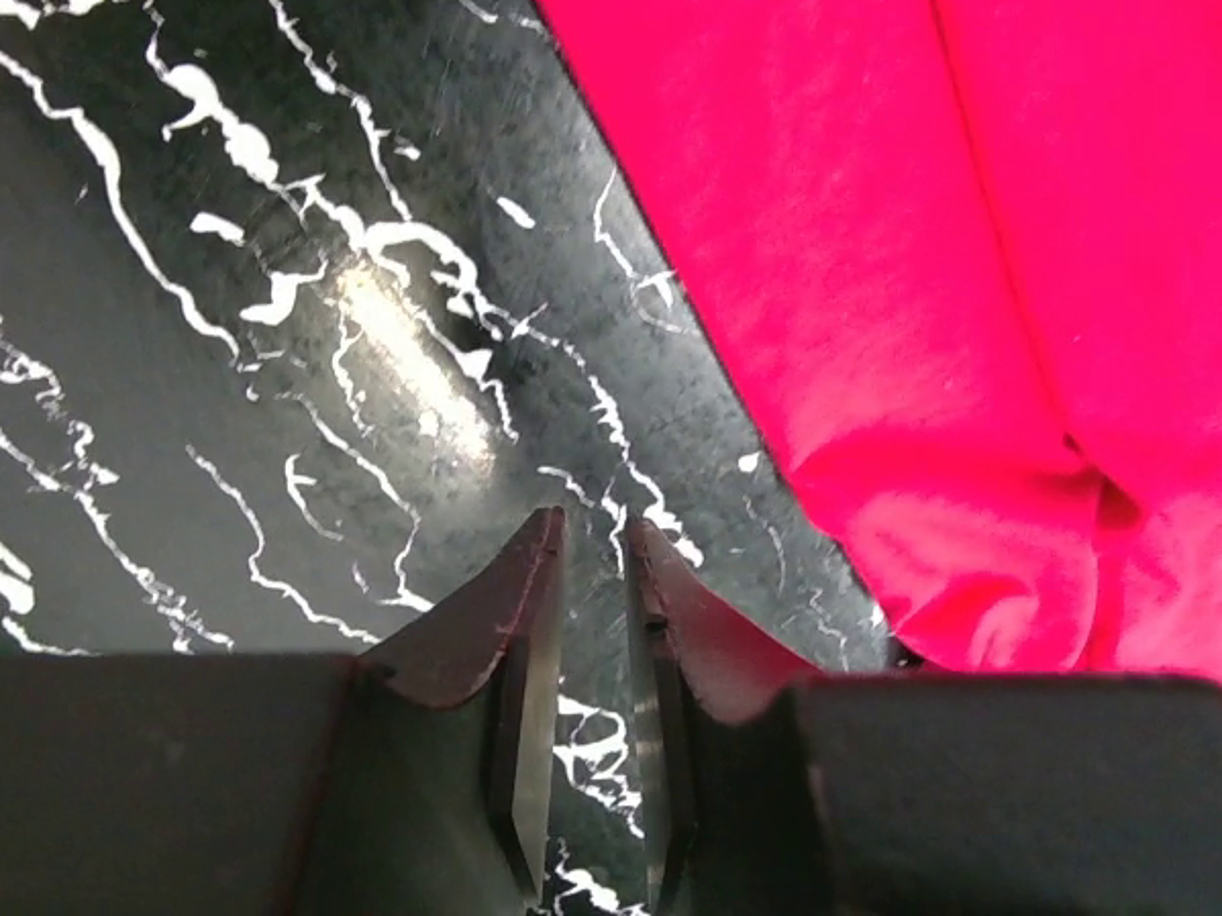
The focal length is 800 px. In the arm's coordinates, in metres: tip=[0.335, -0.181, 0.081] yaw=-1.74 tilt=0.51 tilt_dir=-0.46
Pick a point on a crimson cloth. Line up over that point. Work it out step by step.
Crimson cloth: pixel (939, 172)
Spot straight below the gripper: (557, 409)
Error right in the image: about 0.093 m
Error up in the image: about 0.062 m
Image right, in the arm's axes = (cos(yaw), sin(yaw)) = (cos(-1.74), sin(-1.74)) = (-0.168, -0.986)
Image up, in the arm's axes = (-sin(yaw), cos(yaw)) = (0.986, -0.168)
Move = error right * image right + error up * image up = 0.093 * (-0.168, -0.986) + 0.062 * (0.986, -0.168) = (0.046, -0.102) m
Target = tip + move = (0.335, -0.181) + (0.046, -0.102) = (0.381, -0.283) m
Length of the move = sqrt(0.046^2 + (-0.102)^2) = 0.112 m
Already lined up (within 0.02 m)? 0.112 >= 0.02, so no
